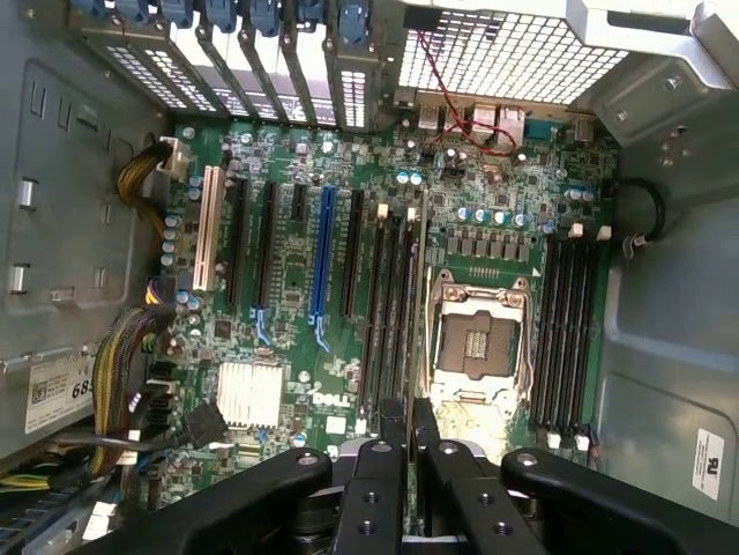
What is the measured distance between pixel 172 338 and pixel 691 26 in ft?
1.119

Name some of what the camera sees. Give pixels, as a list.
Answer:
- ram [417, 302]

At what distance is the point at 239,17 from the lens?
209 millimetres

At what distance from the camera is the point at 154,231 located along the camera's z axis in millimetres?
320

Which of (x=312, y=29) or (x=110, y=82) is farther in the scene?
(x=110, y=82)

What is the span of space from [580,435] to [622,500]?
260 millimetres

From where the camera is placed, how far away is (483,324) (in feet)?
1.066

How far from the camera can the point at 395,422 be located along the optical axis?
0.438ft

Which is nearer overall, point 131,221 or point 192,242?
point 131,221

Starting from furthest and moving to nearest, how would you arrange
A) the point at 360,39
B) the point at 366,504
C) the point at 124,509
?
the point at 124,509 → the point at 360,39 → the point at 366,504

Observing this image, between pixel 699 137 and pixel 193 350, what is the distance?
0.337 meters

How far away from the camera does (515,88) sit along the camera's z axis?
0.273 metres

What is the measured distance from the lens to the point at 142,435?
11.94 inches

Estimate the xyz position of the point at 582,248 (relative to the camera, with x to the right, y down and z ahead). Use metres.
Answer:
(0.153, -0.025, 0.324)

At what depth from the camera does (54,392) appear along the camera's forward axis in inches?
9.33

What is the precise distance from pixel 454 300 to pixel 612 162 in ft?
0.508

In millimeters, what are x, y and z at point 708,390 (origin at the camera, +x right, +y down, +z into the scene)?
(171, 54, 226)

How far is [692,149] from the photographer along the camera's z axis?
0.251 metres
